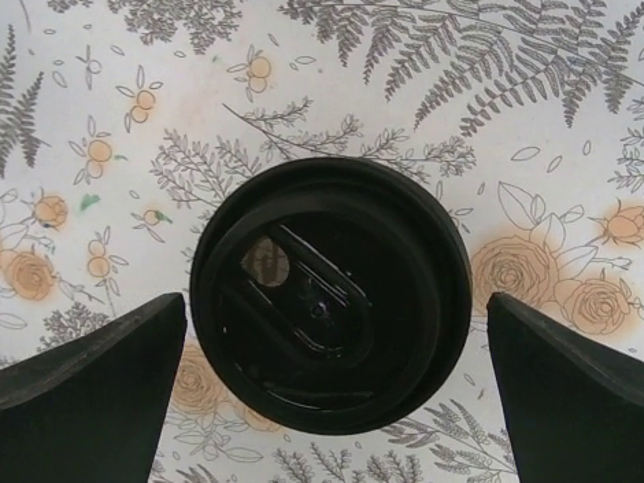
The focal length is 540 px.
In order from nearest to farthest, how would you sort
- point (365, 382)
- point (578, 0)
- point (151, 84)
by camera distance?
1. point (365, 382)
2. point (578, 0)
3. point (151, 84)

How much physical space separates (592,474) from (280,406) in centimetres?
10.0

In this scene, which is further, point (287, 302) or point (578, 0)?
point (578, 0)

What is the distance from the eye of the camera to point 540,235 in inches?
9.57

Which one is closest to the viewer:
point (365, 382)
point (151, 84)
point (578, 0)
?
point (365, 382)

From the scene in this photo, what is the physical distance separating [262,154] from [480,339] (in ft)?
0.452

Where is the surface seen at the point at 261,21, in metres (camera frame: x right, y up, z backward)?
(-0.029, 0.103, -0.252)

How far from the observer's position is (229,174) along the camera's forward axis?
0.877 feet

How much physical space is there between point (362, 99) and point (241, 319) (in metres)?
0.131

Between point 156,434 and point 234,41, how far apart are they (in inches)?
7.42

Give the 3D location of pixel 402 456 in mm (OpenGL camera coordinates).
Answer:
(41, -110, -275)

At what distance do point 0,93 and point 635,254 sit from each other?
0.324 meters

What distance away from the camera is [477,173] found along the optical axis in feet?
0.801

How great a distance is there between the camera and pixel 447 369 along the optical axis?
0.160 m

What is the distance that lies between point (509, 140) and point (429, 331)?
0.127m

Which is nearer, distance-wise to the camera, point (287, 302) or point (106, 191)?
point (287, 302)

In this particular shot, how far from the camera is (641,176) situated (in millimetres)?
231

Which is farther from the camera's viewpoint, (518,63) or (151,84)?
(151,84)

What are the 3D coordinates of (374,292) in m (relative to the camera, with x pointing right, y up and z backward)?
(0.015, -0.014, -0.151)

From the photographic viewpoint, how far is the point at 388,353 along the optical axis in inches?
6.05

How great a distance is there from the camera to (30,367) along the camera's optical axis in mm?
94

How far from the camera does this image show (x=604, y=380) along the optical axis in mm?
85

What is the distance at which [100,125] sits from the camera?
27.6 centimetres
